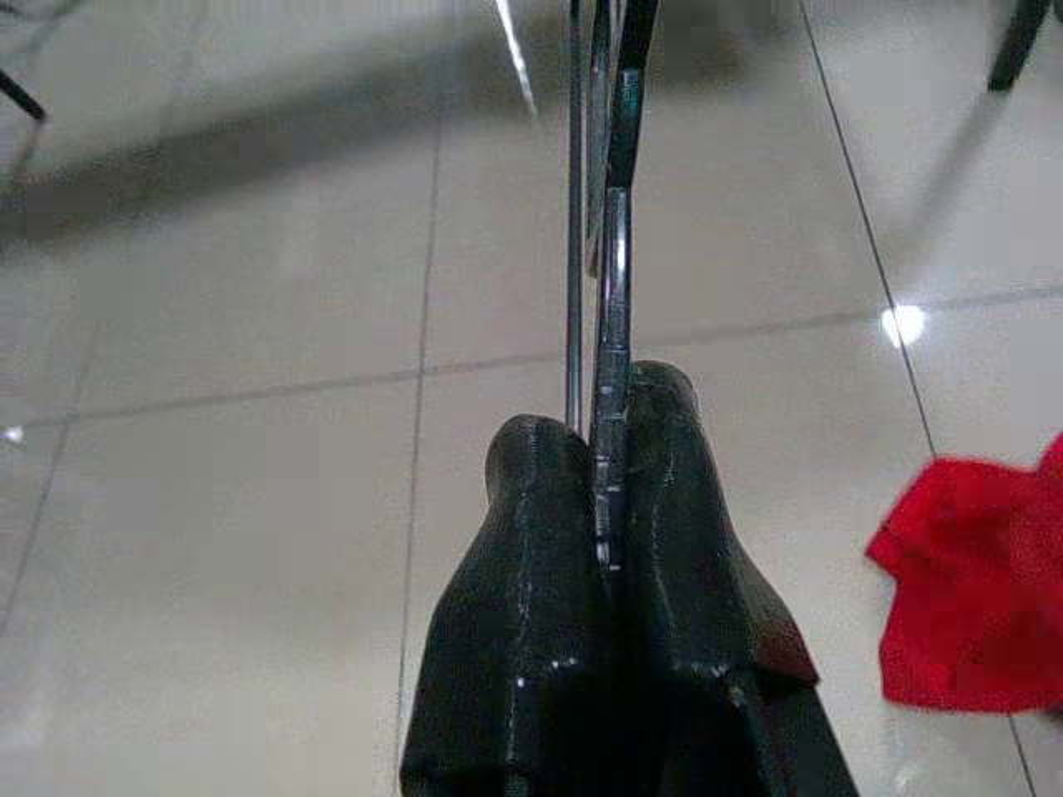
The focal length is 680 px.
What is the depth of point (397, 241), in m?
0.933
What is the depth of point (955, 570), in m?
0.621
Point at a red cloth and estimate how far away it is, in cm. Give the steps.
Pixel: (969, 543)
Opposite edges: (965, 460), (965, 709)
Span in pixels = 709 - 460 = 249 px
Physical span ≈ 22.4 cm
Depth = focal length · physical span / span in pixels = 680 · 22.4 / 249 = 61.2 cm
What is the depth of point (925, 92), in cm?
85.0
